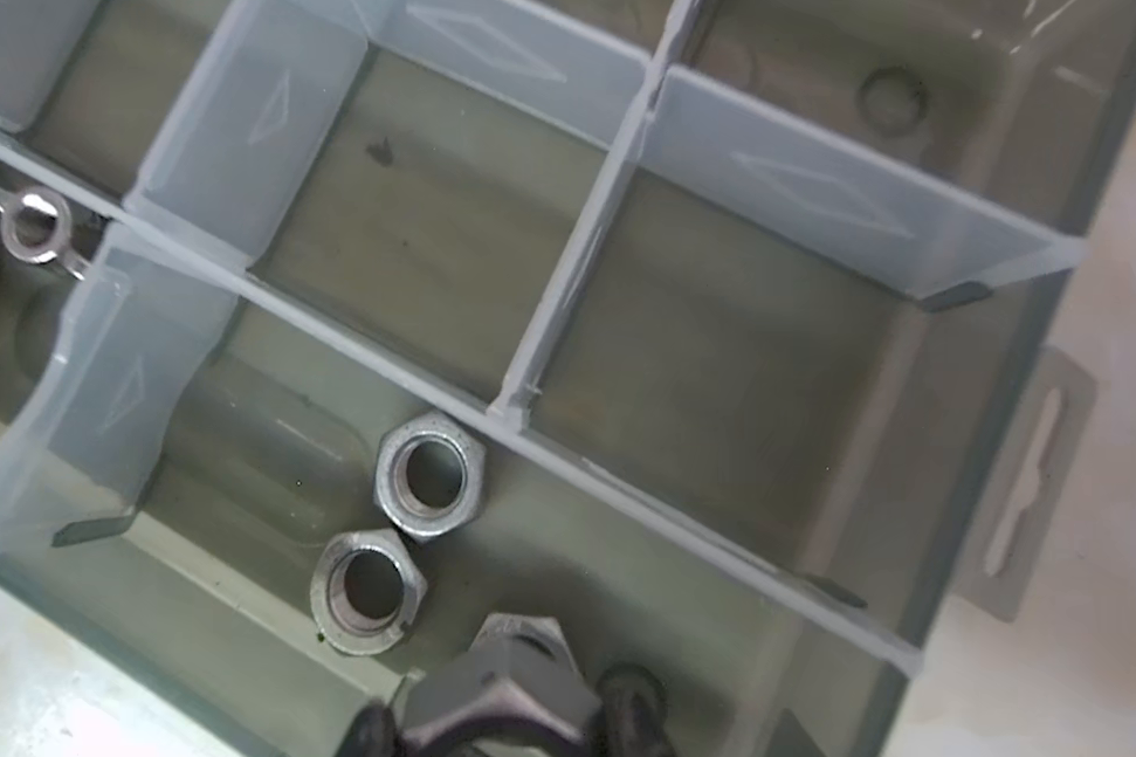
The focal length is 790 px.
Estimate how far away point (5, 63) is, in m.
0.189
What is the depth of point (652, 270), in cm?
18.4
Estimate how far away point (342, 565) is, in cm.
17.1
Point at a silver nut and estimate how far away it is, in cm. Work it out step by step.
Pixel: (371, 590)
Endpoints: (332, 539), (396, 643)
Size in the image = √((396 - 332)² + (643 - 539)²) = 122 px
Real size ≈ 2.5 cm
Depth = focal length × real size / size in the image = 790 × 2.5 / 122 = 16.2 cm
